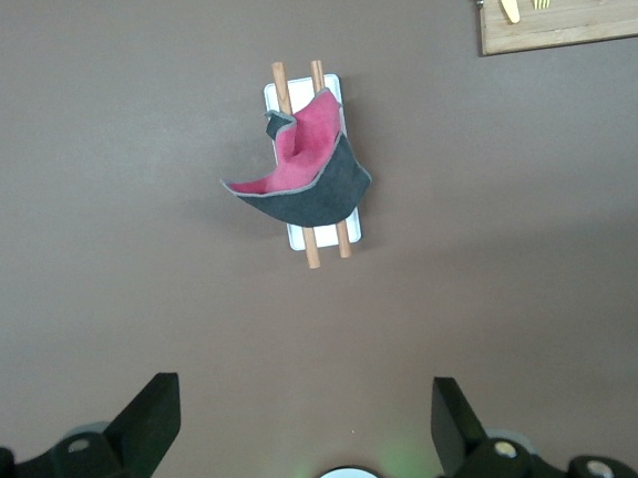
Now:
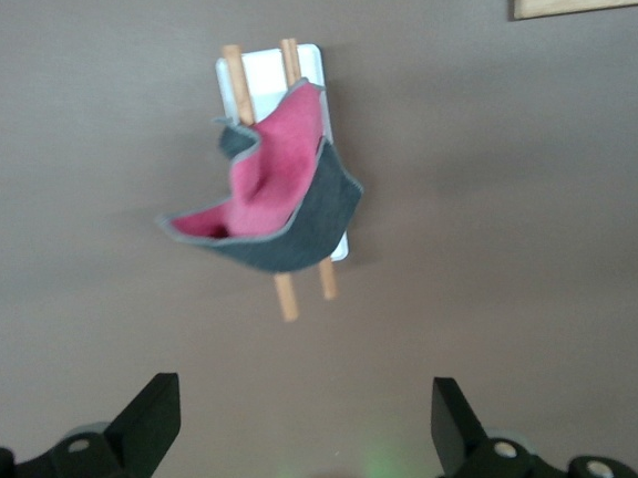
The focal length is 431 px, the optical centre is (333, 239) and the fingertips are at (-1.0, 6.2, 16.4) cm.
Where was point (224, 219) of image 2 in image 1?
[267, 183]
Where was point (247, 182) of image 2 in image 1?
[286, 146]
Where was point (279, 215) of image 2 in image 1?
[308, 173]
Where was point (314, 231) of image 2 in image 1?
[332, 193]
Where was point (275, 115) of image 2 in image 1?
[306, 109]
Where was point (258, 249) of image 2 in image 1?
[292, 201]
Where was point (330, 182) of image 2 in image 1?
[345, 162]
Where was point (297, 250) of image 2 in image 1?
[320, 205]
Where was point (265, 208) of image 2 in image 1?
[298, 166]
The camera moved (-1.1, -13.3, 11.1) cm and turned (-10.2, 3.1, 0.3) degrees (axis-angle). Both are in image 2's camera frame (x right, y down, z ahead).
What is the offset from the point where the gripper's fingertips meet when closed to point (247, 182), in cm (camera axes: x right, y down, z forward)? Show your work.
Same point in image 1: (286, 146)
Lens distortion: small
Without the rotation = (286, 146) rotated by (10.2, -3.1, -0.3) degrees = (258, 61)
Shift in y = 61 - 182 = -121 px
Pixels from centre = 61 - 239 = -178 px
Depth = (focal length * move down - pixels from centre * move ahead) / shift = (431 * (-13.3) - (-178) * 11.1) / (-121) = (-5732.3 - (-1975.8)) / (-121) = -3756.5 / (-121) = 31.0 cm
Right of the camera = (x - centre x) * depth / focal length = (247 - 333) * 31.0 / 431 = -6.2 cm
Down from the camera = (y - centre y) * depth / focal length = (182 - 239) * 31.0 / 431 = -4.1 cm
From the fingertips = (right, down, depth) - fingertips = (-6.2, -4.1, 31.0) - (-1.0, 6.2, 16.4) = (-5.2, -10.3, 14.6) cm
Between the fingers? no
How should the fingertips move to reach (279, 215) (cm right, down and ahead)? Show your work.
Same point in image 1: (308, 173)
Lens distortion: small
Without the rotation = (308, 173) rotated by (10.2, -3.1, -0.3) degrees = (282, 91)
Shift in y = 91 - 215 = -124 px
Pixels from centre = 91 - 239 = -148 px
Depth = (focal length * move down - pixels from centre * move ahead) / shift = (431 * (-13.3) - (-148) * 11.1) / (-124) = (-5732.3 - (-1642.8)) / (-124) = -4089.5 / (-124) = 33.0 cm
Right of the camera = (x - centre x) * depth / focal length = (279 - 333) * 33.0 / 431 = -4.1 cm
Down from the camera = (y - centre y) * depth / focal length = (215 - 239) * 33.0 / 431 = -1.8 cm
From the fingertips = (right, down, depth) - fingertips = (-4.1, -1.8, 33.0) - (-1.0, 6.2, 16.4) = (-3.1, -8.0, 16.6) cm
Between the fingers? no
